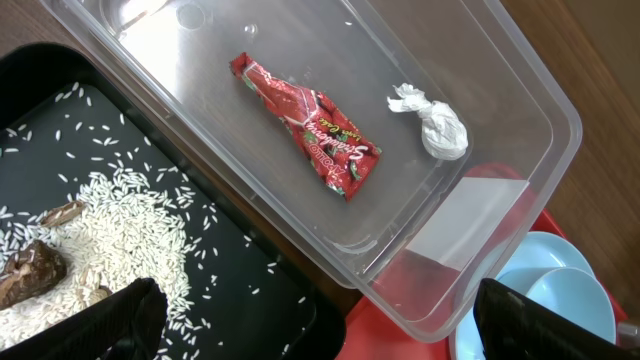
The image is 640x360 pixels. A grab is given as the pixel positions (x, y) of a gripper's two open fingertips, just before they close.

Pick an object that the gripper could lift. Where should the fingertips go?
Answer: [[279, 149], [329, 89]]

